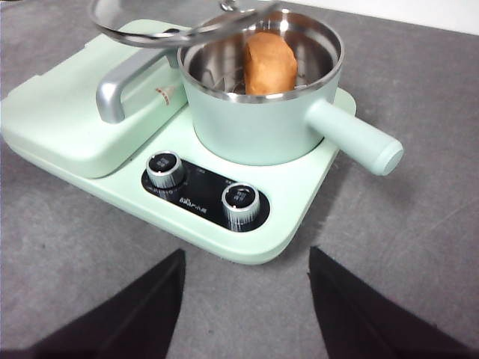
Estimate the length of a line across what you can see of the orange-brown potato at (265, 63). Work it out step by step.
Actual size ≈ 5.1 cm
Edges: (244, 63), (296, 63)
Apparent size = 296 − 244 = 52 px
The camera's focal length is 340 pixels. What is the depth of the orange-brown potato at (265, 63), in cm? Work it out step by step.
Depth = focal length × actual size / apparent size = 340 × 5.1 / 52 = 33.3 cm
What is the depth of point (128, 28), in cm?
46.8
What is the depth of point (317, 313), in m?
0.110
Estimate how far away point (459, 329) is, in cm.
28.4
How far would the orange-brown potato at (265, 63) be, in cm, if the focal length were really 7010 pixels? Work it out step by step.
Depth = focal length × actual size / apparent size = 7010 × 5.1 / 52 = 687.5 cm
